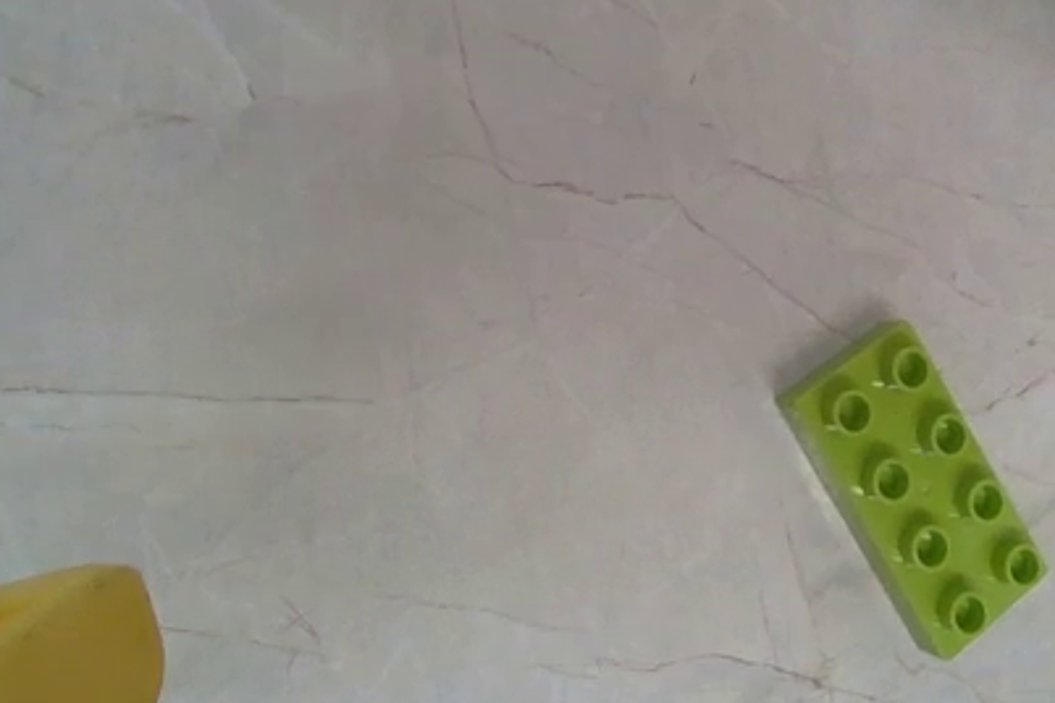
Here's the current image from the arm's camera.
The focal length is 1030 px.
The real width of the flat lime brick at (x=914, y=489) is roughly 3.3 cm.
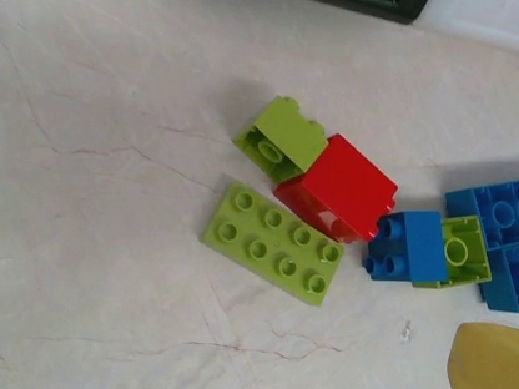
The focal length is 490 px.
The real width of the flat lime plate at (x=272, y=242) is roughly 3.2 cm.
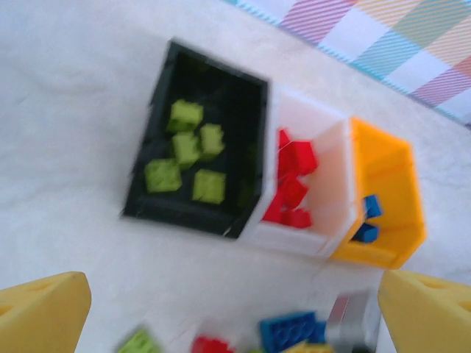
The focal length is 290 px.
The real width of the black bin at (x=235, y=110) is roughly 12.0 cm.
